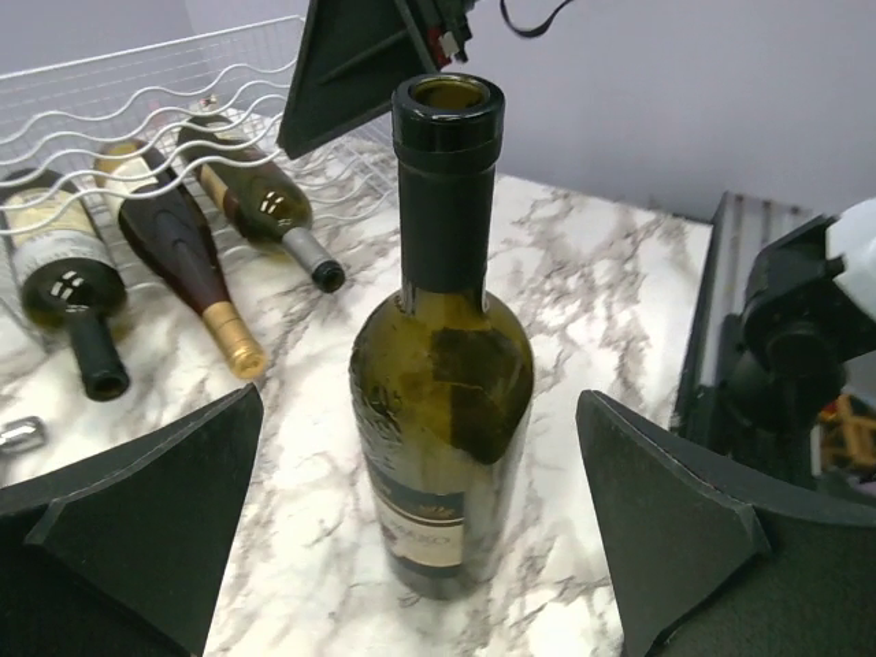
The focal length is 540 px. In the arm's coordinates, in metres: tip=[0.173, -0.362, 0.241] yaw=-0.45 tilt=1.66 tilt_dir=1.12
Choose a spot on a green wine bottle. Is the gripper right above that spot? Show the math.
Green wine bottle: at (263, 204)
Spot straight below the gripper: (429, 643)
Gap right in the picture ≈ -0.159 m
Gap up in the picture ≈ 0.340 m
Picture right, in the arm's axes = (cos(yaw), sin(yaw)) = (cos(-0.45), sin(-0.45)) = (0.900, -0.435)
Picture up, in the arm's axes = (-sin(yaw), cos(yaw)) = (0.435, 0.900)
Move = gap right · picture right + gap up · picture up = -0.159 · (0.900, -0.435) + 0.340 · (0.435, 0.900) = (0.005, 0.375) m
New position = tip + move = (0.173, -0.362) + (0.005, 0.375) = (0.178, 0.013) m
Length of the move = √(0.005² + 0.375²) = 0.375 m
Lined up (within 0.02 m)? 0.375 ≥ 0.02, so no
